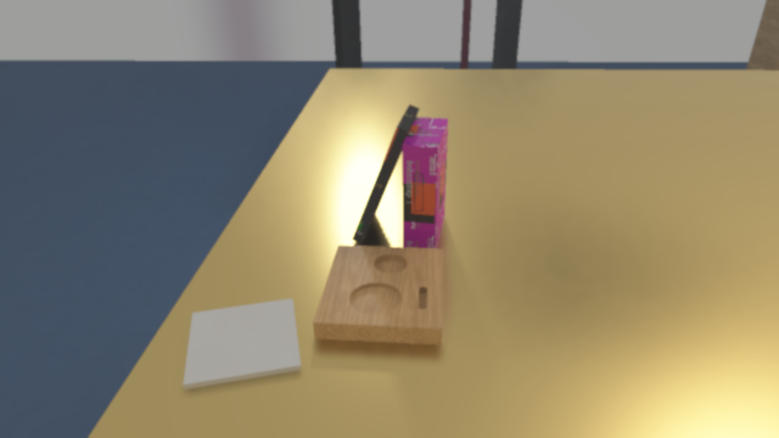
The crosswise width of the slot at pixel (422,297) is 0.7 centimetres.
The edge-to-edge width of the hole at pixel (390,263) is 3.0 centimetres.
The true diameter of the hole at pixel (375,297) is 4.3 centimetres.
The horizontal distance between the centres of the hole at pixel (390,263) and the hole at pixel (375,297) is 5.2 centimetres.
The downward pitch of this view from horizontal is 29°.
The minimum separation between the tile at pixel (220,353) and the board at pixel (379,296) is 1.3 centimetres.
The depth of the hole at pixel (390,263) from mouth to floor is 0.7 centimetres.
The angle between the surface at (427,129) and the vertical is 90°.
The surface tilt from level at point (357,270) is 0°.
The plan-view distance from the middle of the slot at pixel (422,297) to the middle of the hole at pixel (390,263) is 5.7 centimetres.
